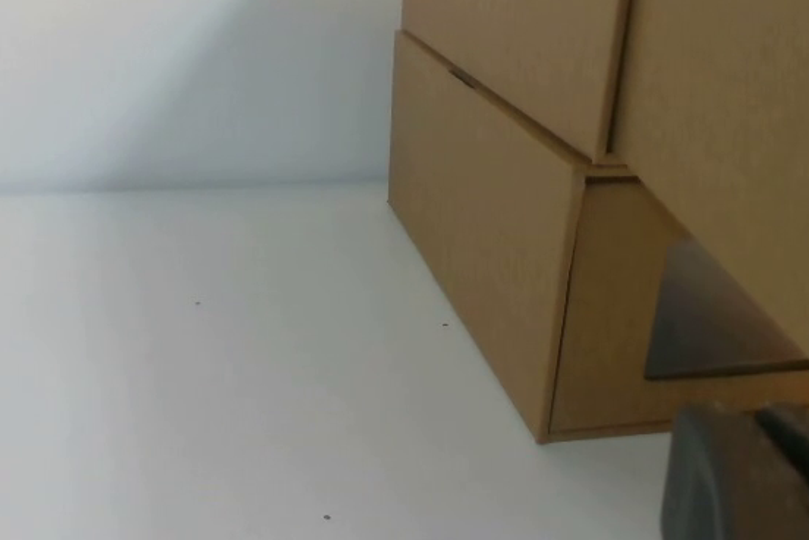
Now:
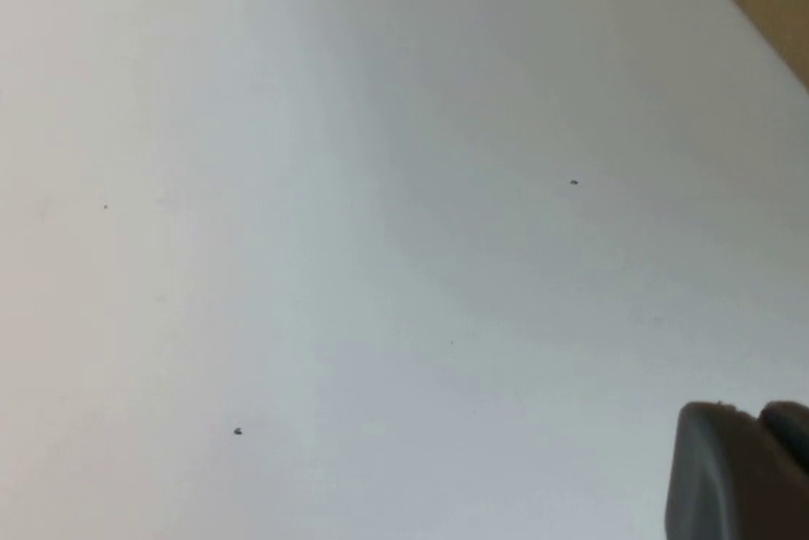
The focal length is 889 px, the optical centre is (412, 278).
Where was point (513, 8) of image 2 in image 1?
[289, 334]
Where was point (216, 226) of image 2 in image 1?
out of view
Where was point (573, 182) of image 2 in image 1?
[326, 515]
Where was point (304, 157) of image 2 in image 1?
[57, 471]
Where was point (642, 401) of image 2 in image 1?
out of view
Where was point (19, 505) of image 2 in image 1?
out of view
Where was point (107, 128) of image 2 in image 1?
out of view
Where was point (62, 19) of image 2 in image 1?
out of view
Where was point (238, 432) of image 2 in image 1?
out of view
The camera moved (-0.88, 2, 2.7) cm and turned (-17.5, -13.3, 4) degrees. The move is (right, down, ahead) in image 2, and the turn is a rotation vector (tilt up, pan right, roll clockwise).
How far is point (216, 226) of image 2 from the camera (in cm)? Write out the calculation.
Match in image 1: out of view, so can't triangulate
Depth ~ 38.6 cm
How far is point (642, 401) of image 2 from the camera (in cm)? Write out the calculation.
Match in image 1: out of view, so can't triangulate
Depth ~ 28.1 cm
